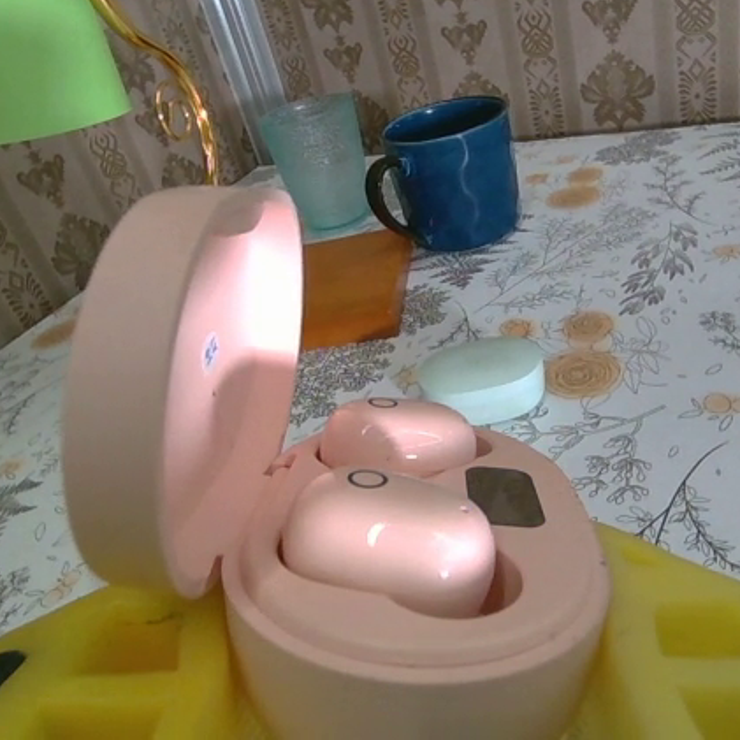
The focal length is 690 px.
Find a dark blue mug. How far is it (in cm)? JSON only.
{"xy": [450, 160], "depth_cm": 43.6}
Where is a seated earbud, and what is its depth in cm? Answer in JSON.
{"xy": [370, 529], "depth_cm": 6.2}
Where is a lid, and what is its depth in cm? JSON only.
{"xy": [139, 415], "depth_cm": 5.0}
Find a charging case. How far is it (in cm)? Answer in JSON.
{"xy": [181, 480], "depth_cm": 6.4}
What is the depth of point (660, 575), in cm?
7.2
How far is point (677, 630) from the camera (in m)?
0.067
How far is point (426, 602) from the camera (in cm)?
6.0
